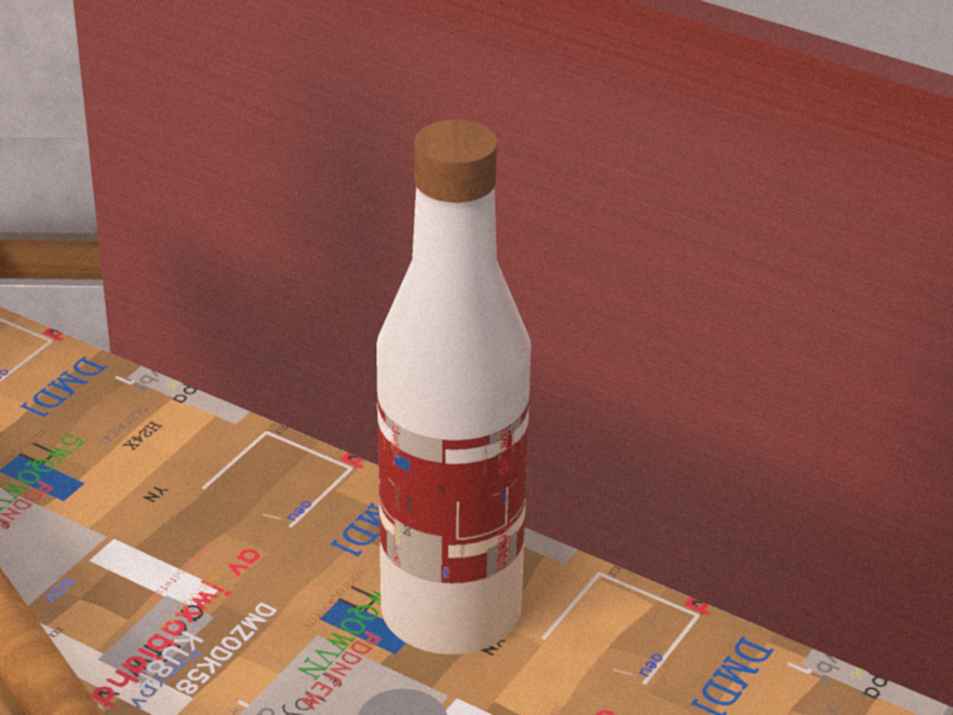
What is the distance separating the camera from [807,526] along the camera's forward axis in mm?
1201

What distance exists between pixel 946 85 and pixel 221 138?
449mm

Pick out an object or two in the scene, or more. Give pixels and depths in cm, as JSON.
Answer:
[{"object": "bottle", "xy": [452, 411], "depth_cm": 85.6}]

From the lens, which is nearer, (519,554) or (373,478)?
(519,554)

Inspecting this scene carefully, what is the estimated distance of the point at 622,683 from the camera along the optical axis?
0.921 m

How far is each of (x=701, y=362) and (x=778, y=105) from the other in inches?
6.60

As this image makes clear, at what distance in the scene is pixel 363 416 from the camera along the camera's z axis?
4.434 feet

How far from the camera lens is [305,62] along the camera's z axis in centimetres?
122.5

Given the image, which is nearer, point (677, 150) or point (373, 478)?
point (373, 478)

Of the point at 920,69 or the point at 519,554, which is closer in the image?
the point at 519,554

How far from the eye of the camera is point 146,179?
1.346 meters

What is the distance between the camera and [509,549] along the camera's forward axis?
0.913 metres

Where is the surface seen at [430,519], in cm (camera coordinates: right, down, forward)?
(-1.8, 6.4, 89.0)

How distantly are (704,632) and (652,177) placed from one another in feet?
0.919

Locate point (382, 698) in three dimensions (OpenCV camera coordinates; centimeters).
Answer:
(-3.1, 11.2, 73.8)

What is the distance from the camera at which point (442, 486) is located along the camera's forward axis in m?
0.879

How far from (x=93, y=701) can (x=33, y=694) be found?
0.024 m

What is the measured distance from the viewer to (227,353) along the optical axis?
4.561ft
